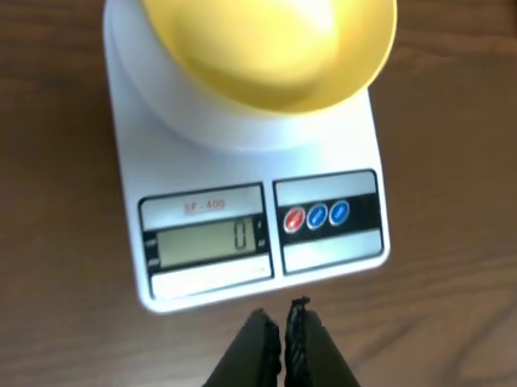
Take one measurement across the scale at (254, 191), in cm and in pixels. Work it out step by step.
Physical size ~ 15.0 cm
Edges: (118, 147), (372, 114)
Size in pixels = sqrt((372 - 118)**2 + (147 - 114)**2) = 256 px
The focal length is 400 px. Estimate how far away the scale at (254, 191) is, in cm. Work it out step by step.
Distance = focal length * physical size / size in pixels = 400 * 15.0 / 256 = 23.4 cm
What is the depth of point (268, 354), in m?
0.079
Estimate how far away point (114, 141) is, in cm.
22.3
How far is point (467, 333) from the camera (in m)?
0.279
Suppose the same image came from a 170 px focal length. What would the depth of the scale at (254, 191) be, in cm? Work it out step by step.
Distance = focal length * physical size / size in pixels = 170 * 15.0 / 256 = 10.0 cm
